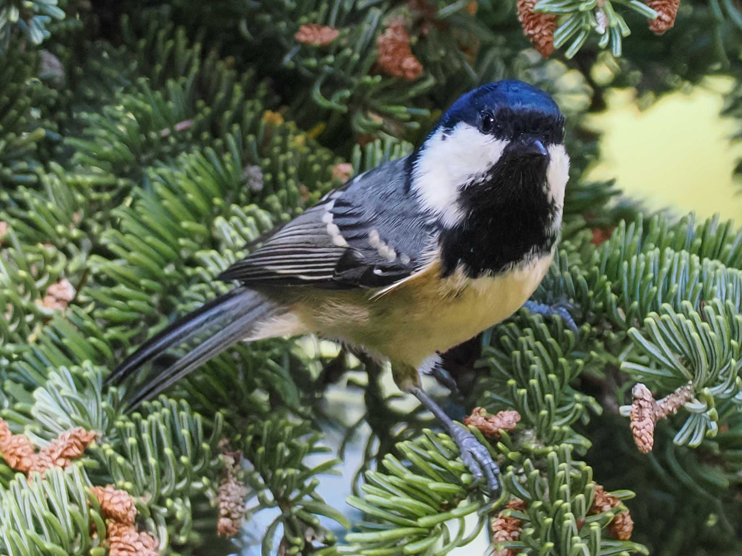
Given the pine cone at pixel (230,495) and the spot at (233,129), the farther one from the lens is the spot at (233,129).
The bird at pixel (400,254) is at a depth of 25.9 cm.
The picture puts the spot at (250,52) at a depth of 29.2 cm.
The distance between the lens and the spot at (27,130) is 26.8 cm.
